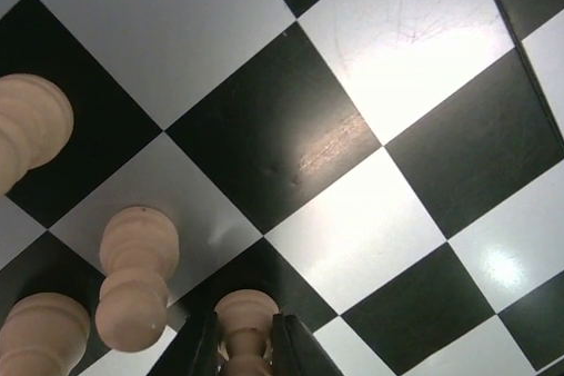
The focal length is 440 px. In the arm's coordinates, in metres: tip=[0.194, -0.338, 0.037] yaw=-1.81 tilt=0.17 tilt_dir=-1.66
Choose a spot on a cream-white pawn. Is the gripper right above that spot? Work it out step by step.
Cream-white pawn: pixel (16, 125)
Going straight down, the gripper lands at: (245, 340)
Error right in the image ~ -0.033 m
Error up in the image ~ 0.053 m
Image right, in the arm's axes = (cos(yaw), sin(yaw)) = (cos(-1.81), sin(-1.81)) = (-0.237, -0.972)
Image up, in the arm's axes = (-sin(yaw), cos(yaw)) = (0.972, -0.237)
Move = error right * image right + error up * image up = -0.033 * (-0.237, -0.972) + 0.053 * (0.972, -0.237) = (0.059, 0.020) m
Target = tip + move = (0.194, -0.338) + (0.059, 0.020) = (0.253, -0.318) m
Distance to move = sqrt(0.059**2 + 0.020**2) = 0.062 m
Lined up (within 0.02 m)? 0.062 >= 0.02, so no
